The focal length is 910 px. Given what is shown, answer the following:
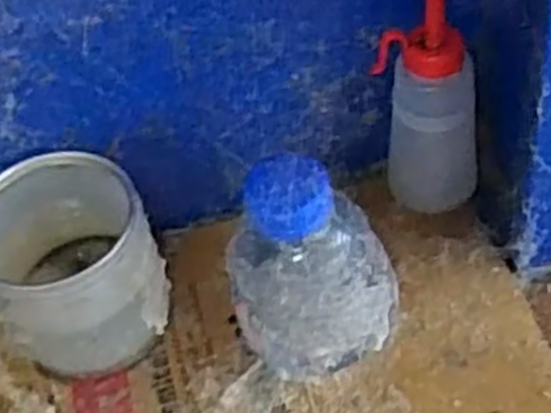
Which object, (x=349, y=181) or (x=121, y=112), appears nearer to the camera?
(x=121, y=112)

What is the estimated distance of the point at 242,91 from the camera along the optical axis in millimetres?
494

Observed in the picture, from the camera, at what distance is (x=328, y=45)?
1.589 feet

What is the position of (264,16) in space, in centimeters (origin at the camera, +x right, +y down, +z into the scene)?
(-0.6, -9.6, 46.0)

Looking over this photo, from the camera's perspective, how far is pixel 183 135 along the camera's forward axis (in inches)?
19.83

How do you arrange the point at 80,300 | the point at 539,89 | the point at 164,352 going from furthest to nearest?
the point at 164,352 → the point at 80,300 → the point at 539,89

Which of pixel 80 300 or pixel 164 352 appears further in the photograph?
pixel 164 352

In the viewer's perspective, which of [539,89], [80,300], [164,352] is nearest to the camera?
[539,89]

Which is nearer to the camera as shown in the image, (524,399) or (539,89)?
(539,89)

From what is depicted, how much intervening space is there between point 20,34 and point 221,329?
0.184m

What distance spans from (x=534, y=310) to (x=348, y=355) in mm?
109

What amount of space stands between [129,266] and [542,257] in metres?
0.221

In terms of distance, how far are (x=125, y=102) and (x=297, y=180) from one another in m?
0.109

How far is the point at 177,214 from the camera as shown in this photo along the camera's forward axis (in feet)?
1.779

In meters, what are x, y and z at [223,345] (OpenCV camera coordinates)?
(-0.027, 0.074, 0.497)

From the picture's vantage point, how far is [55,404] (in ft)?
1.596

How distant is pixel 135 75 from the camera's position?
0.463 metres

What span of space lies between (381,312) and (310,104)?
0.124 metres

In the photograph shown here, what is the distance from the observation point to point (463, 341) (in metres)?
0.477

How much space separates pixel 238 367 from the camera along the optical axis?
1.595 ft

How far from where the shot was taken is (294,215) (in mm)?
415

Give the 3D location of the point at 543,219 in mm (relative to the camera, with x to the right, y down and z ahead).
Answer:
(142, 7, 475)
